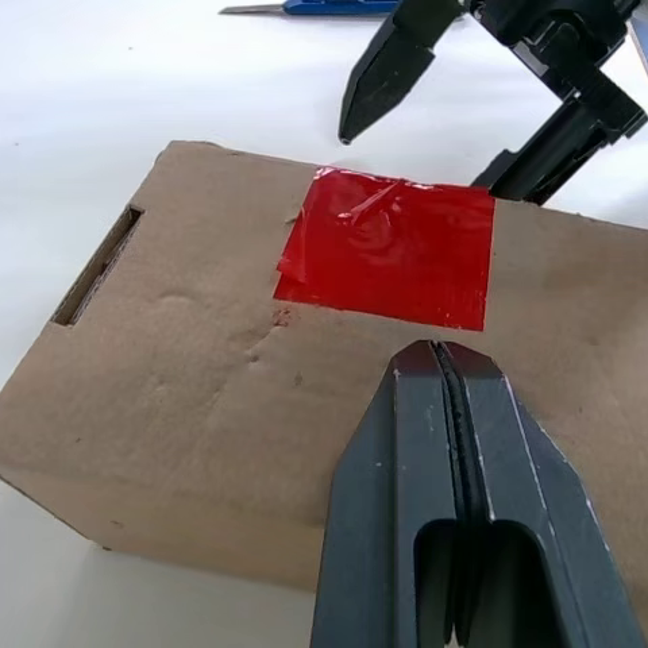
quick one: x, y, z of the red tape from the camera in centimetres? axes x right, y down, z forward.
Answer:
-0.4, -1.7, 11.8
